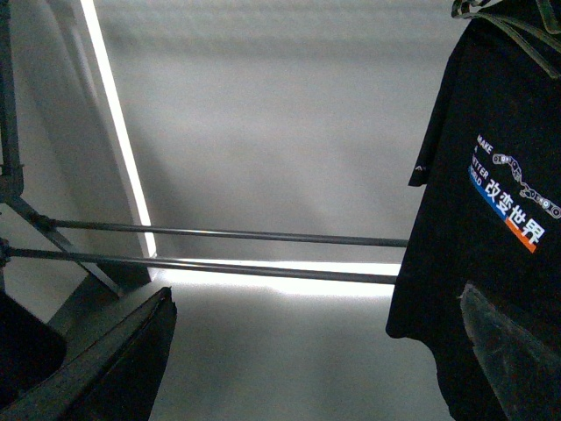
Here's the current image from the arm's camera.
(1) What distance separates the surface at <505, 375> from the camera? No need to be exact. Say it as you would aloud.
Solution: eighty-two millimetres
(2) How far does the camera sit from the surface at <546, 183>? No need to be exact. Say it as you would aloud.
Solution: four hundred fifty-one millimetres
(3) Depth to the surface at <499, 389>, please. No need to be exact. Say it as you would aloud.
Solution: eighty-five millimetres
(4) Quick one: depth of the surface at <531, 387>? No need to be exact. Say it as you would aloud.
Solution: seventy-four millimetres
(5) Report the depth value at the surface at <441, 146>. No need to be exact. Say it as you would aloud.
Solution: six hundred fifty-one millimetres
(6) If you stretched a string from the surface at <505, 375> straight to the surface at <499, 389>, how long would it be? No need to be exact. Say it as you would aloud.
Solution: five millimetres
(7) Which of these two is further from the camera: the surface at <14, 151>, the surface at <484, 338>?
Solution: the surface at <14, 151>
